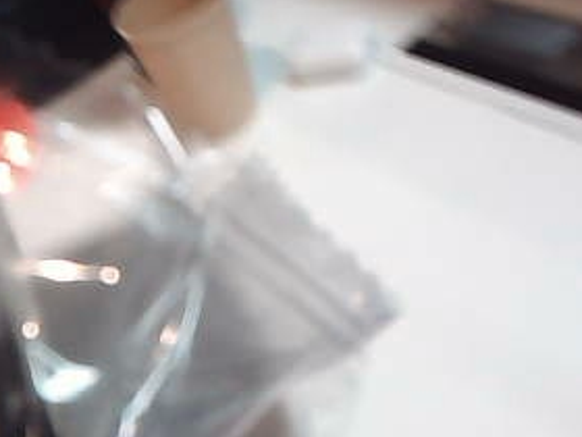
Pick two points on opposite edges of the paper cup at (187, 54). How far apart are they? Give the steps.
Real size ~ 6.2 cm
Opposite edges: (149, 78), (235, 27)
Apparent size = sqrt((235 - 149)**2 + (78 - 27)**2) = 100 px
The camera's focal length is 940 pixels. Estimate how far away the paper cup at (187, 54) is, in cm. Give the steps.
Distance from the camera = focal length * real size / apparent size = 940 * 6.2 / 100 = 58.3 cm
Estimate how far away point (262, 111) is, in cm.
63.9
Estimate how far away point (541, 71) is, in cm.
55.6
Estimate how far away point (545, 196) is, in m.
0.490
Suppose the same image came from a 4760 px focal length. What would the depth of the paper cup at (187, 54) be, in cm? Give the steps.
Distance from the camera = focal length * real size / apparent size = 4760 * 6.2 / 100 = 295.1 cm
